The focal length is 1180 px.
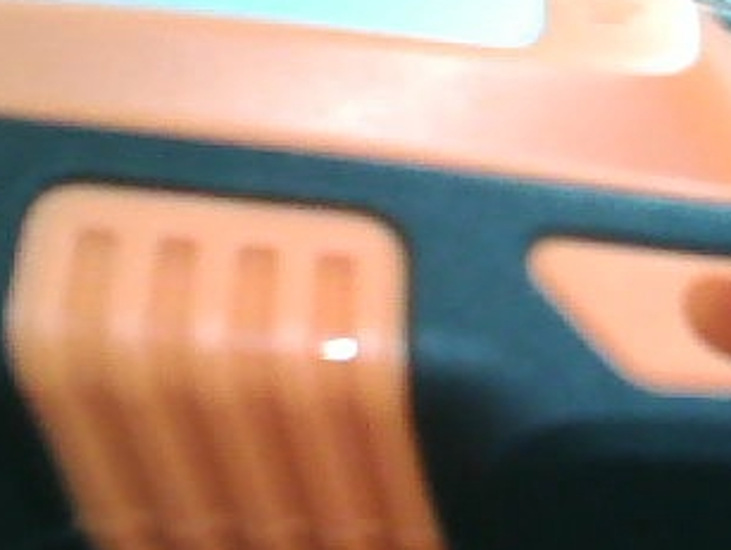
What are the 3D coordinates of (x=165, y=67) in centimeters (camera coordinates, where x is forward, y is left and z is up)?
(7.5, 1.2, 1.3)

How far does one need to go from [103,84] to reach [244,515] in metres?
0.027

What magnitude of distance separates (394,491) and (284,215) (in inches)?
0.66

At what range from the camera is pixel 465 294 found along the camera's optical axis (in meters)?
0.067

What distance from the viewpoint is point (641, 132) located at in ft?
0.234

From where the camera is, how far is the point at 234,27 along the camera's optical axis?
78 millimetres

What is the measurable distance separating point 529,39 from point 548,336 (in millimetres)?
24

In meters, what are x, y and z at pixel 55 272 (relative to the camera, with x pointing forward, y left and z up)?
(0.067, 0.016, 0.000)

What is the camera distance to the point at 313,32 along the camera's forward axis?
0.078 m

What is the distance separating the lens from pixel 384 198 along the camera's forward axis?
0.069 meters

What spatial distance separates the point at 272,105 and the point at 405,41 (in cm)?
1.0

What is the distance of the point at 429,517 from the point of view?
0.215ft

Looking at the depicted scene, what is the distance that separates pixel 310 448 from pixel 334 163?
0.054 feet

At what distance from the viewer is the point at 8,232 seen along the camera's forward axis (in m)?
0.068

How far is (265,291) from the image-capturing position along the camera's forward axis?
6.6cm

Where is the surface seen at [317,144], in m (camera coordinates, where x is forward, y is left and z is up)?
(0.071, 0.003, 0.008)

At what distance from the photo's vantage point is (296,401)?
65 millimetres
